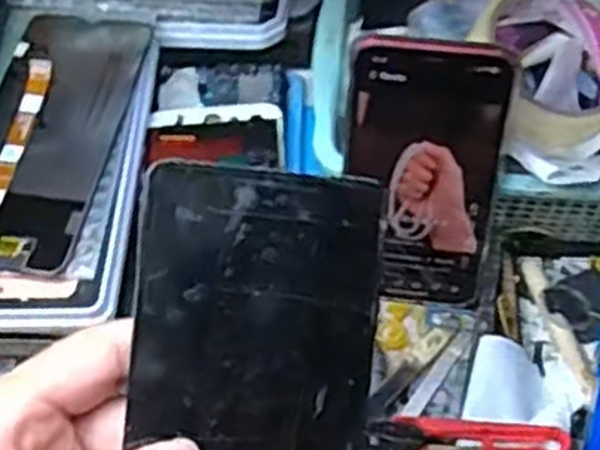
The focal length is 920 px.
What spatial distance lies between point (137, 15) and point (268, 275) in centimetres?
28.6

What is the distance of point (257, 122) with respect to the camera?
0.500 m

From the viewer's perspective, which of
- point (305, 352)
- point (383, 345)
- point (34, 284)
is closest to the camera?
point (305, 352)

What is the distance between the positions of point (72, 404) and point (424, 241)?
24.7 cm

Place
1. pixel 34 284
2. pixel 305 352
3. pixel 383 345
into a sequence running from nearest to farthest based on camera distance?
pixel 305 352
pixel 34 284
pixel 383 345

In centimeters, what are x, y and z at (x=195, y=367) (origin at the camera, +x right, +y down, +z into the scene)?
(-3.1, 4.3, 27.3)

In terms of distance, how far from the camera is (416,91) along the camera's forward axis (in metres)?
0.417

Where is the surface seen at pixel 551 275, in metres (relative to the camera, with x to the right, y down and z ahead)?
(0.138, 0.028, 0.497)

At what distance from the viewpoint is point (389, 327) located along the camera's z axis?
0.486 meters

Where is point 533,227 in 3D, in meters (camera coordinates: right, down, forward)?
(0.127, 0.002, 0.497)

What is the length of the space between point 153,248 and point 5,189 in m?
0.206

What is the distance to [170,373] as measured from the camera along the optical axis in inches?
10.75

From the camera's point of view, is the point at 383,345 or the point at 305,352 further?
the point at 383,345

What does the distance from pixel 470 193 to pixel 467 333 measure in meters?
0.080

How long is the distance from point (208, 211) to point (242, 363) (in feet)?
0.151

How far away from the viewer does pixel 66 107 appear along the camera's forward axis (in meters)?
0.472

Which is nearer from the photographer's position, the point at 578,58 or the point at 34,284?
the point at 34,284

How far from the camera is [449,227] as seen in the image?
0.458m

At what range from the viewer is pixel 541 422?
0.432 m

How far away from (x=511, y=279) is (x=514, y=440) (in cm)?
9.7

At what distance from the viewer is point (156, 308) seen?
27.3cm

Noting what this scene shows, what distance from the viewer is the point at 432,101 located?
1.375ft
